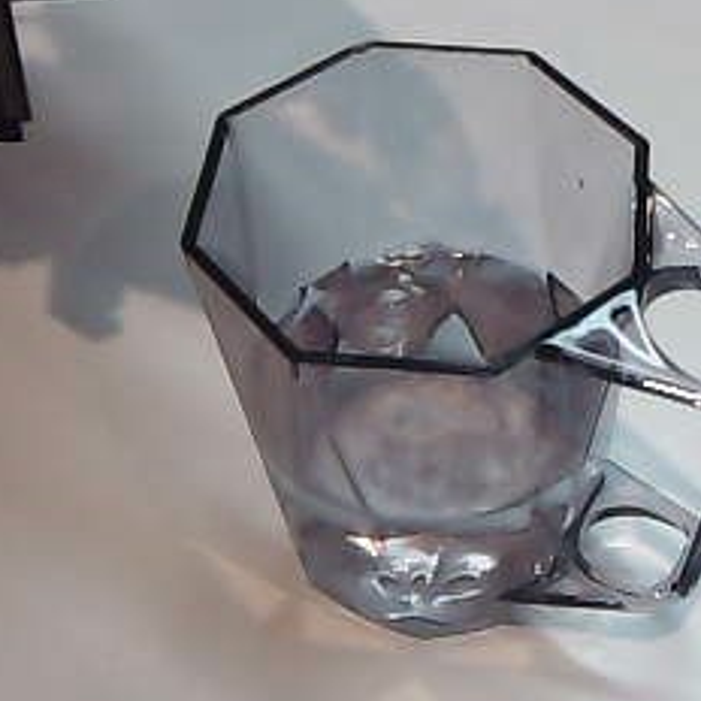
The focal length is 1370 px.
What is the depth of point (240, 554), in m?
0.31
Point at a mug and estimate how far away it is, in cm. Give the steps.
Location: (433, 246)
Edge pixels: (390, 42), (607, 609)
Apparent size = √((607 − 390)² + (609 − 42)²) = 607 px
Actual size ≈ 12.3 cm
Depth = focal length × actual size ÷ apparent size = 1370 × 12.3 ÷ 607 = 27.8 cm
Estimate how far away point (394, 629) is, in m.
0.29
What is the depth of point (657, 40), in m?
0.41
